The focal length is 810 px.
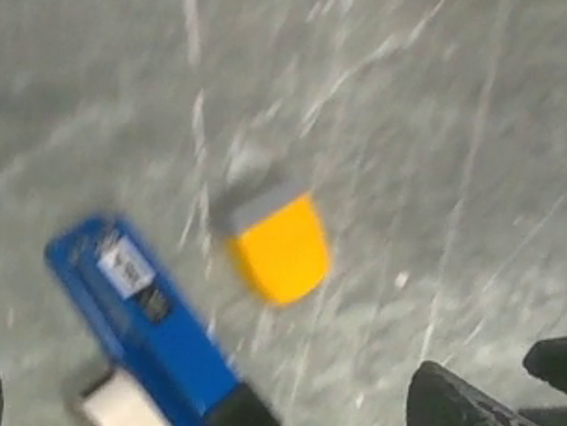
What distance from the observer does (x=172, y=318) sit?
1.025 ft

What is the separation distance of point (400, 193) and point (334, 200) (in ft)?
0.14

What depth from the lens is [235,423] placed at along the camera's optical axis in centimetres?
31.3

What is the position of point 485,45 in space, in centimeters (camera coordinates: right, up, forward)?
(11.6, 9.5, 48.0)

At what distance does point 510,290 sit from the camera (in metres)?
0.48

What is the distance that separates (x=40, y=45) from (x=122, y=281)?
0.11 metres

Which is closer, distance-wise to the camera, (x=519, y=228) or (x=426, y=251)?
(x=426, y=251)

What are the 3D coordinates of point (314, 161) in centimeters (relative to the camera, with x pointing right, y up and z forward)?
(1.5, 2.5, 40.8)

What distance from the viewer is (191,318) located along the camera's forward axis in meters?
0.32

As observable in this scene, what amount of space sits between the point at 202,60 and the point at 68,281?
12.1 centimetres

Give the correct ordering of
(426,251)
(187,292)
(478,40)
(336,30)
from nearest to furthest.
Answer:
(187,292), (336,30), (426,251), (478,40)

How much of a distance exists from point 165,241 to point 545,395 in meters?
0.27

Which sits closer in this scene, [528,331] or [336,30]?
[336,30]

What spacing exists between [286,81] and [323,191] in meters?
0.06

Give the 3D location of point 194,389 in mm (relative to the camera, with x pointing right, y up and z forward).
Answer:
(-35, -69, 309)

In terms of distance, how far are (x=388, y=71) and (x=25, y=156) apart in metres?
0.20

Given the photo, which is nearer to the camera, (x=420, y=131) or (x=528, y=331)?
(x=420, y=131)

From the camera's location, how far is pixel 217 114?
378 mm

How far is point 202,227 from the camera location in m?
0.37

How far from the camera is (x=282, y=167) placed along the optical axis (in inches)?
15.64

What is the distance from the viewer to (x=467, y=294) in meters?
0.46

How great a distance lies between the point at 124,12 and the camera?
13.94 inches

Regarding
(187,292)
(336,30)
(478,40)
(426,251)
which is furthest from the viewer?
(478,40)
